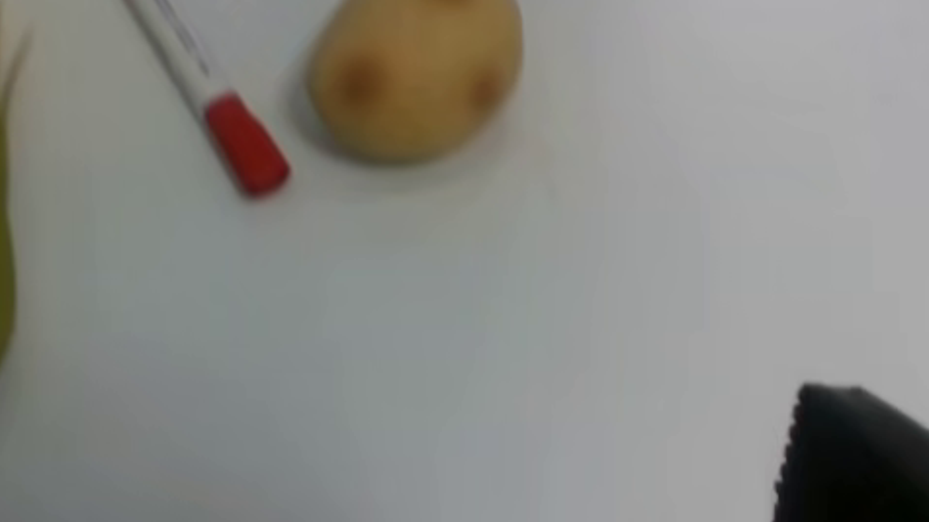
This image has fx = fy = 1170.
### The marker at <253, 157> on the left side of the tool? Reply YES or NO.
YES

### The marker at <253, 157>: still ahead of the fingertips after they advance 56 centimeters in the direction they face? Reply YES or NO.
NO

